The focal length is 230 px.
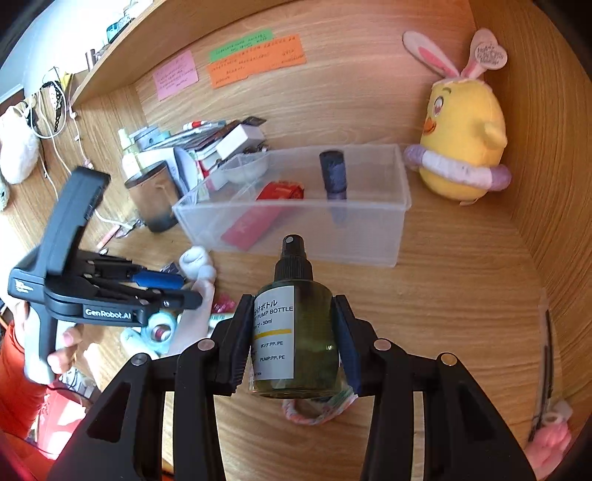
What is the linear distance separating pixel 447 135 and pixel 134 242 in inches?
21.75

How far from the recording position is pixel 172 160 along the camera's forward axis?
35.6 centimetres

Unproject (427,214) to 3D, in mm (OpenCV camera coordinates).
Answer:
(178, -41, 260)

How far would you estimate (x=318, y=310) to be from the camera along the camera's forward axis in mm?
95

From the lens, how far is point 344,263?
0.230 meters

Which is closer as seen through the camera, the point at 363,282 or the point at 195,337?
the point at 195,337

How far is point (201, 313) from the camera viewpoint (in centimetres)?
19.7

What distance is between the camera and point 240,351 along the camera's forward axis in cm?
7.9

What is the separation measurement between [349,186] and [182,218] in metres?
0.241

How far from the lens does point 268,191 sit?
0.333 meters

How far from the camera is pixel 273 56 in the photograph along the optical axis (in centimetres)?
31.4

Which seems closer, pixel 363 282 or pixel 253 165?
pixel 363 282

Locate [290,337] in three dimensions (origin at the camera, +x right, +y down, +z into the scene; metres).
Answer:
(0.000, 0.036, 0.085)

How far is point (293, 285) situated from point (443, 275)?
0.170m

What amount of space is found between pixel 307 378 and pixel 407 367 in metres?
0.037

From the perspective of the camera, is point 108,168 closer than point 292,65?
No

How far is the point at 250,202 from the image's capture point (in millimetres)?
214

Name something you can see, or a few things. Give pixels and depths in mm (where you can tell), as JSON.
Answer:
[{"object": "yellow plush chick", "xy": [463, 147], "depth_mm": 189}, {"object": "clear plastic bin", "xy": [370, 236]}, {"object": "red packet", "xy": [259, 218], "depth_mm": 222}, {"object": "dark green pump bottle", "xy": [296, 333], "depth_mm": 86}, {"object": "dark tube", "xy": [333, 173], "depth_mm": 226}]
